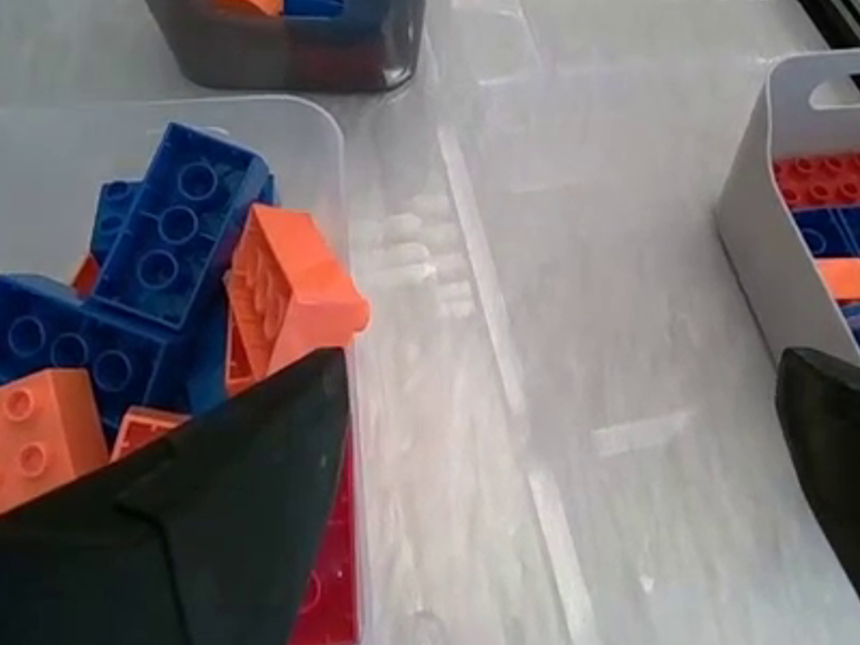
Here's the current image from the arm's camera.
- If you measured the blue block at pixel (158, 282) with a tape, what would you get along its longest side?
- Around 6.5 cm, longest side.
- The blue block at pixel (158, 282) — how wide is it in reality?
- Looks like 3.6 cm.
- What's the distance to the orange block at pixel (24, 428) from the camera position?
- The orange block at pixel (24, 428) sits about 19.6 cm away.
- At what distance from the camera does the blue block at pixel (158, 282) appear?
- I'd estimate 23.0 cm.
